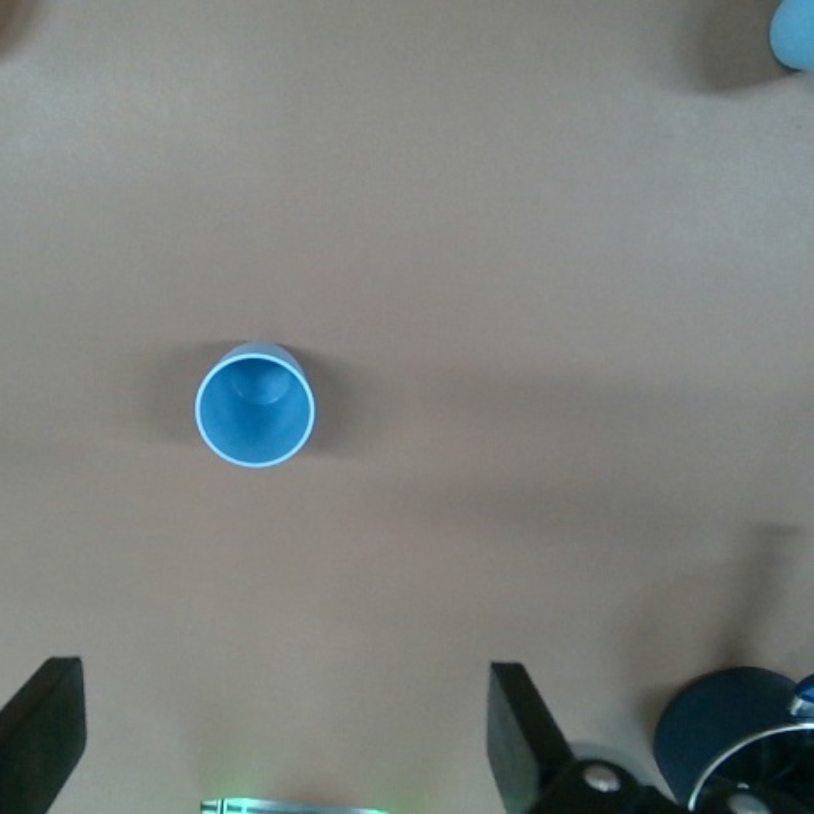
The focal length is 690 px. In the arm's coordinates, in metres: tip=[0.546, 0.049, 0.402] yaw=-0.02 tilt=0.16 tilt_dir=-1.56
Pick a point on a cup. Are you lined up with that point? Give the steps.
Cup: pixel (256, 412)
Going straight down, the gripper lands at: (316, 363)
Gap right in the image ~ -0.047 m
Gap up in the image ~ -0.034 m
Image right, in the arm's axes = (cos(yaw), sin(yaw)) = (cos(-0.02), sin(-0.02)) = (1.000, -0.020)
Image up, in the arm's axes = (-sin(yaw), cos(yaw)) = (0.020, 1.000)
Move = gap right * image right + gap up * image up = -0.047 * (1.000, -0.020) + (-0.034) * (0.020, 1.000) = (-0.048, -0.033) m
Target = tip + move = (0.546, 0.049) + (-0.048, -0.033) = (0.498, 0.016) m
Length of the move = sqrt((-0.048)**2 + (-0.033)**2) = 0.058 m
Lined up (within 0.02 m)? 0.058 >= 0.02, so no
